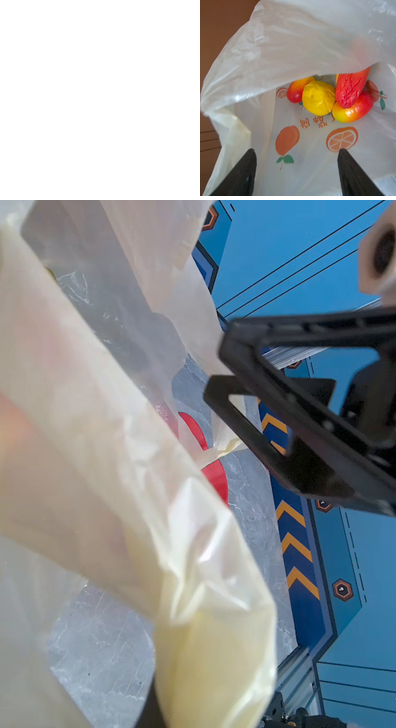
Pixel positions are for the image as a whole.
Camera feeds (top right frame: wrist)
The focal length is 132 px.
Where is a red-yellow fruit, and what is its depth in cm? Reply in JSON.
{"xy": [352, 112], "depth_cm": 23.1}
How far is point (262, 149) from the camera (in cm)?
23.9
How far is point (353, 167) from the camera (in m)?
0.07
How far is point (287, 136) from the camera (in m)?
0.27
